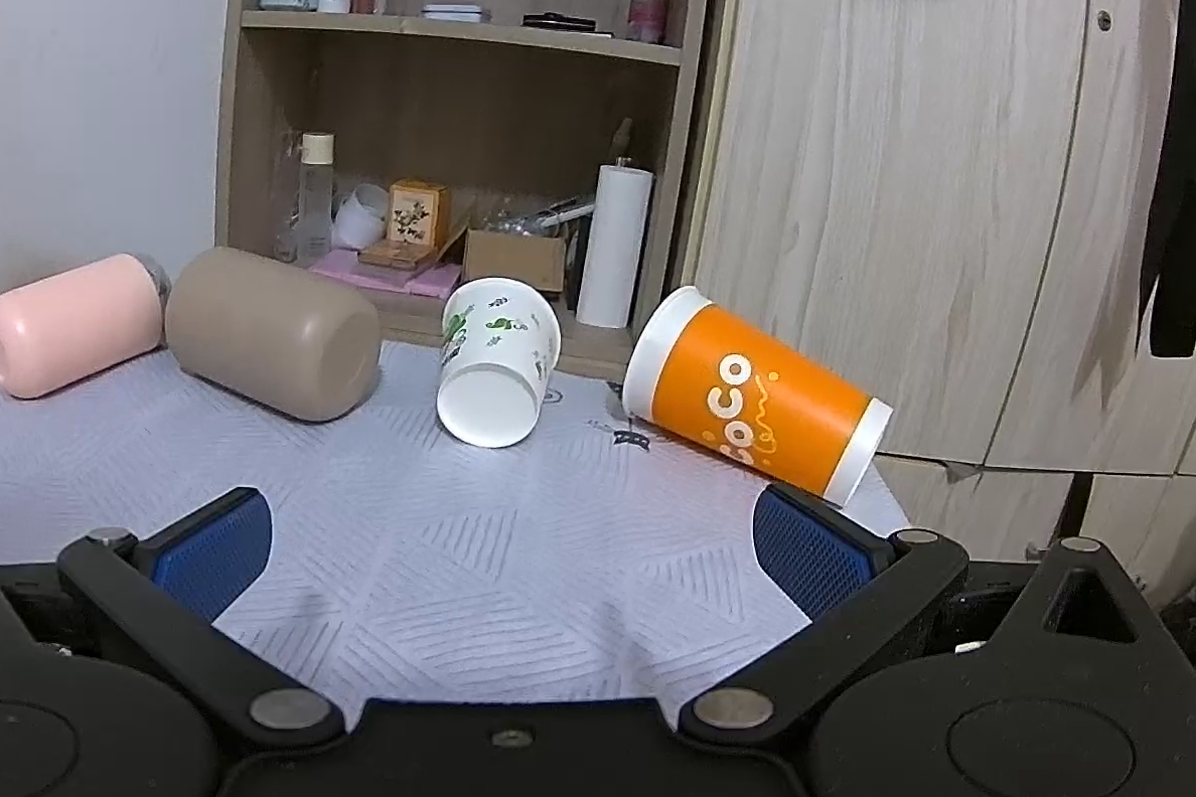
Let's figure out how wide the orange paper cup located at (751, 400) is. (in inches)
2.7

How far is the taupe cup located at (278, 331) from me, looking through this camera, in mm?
364

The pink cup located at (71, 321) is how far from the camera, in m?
0.361

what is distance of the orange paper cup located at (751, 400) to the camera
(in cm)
37.2

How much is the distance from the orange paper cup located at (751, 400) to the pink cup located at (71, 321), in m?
0.366

